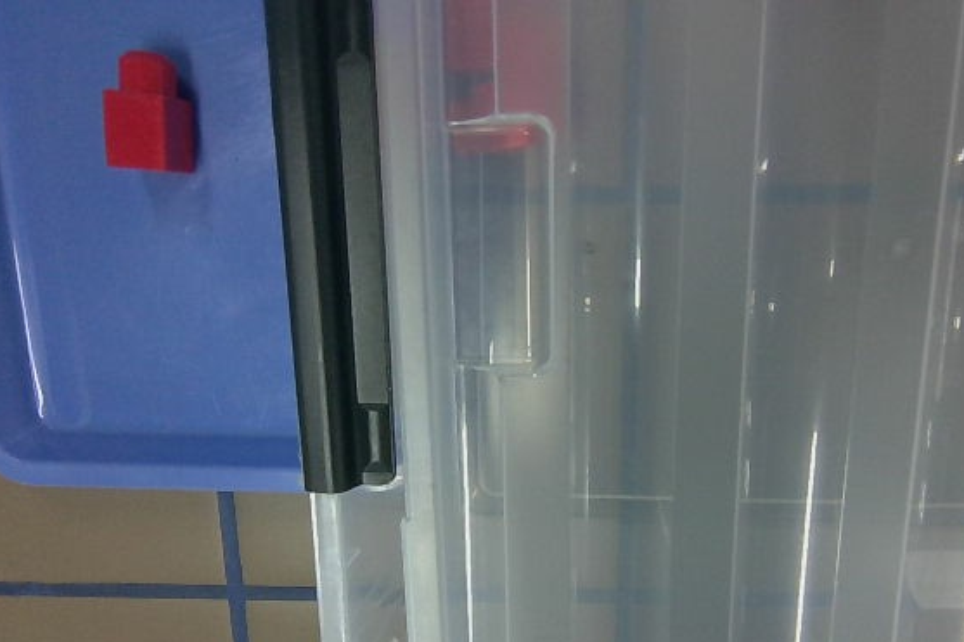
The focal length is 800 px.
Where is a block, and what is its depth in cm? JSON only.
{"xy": [149, 118], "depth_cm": 39.7}
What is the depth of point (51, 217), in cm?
43.9
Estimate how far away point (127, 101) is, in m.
0.394
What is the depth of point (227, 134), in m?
0.426
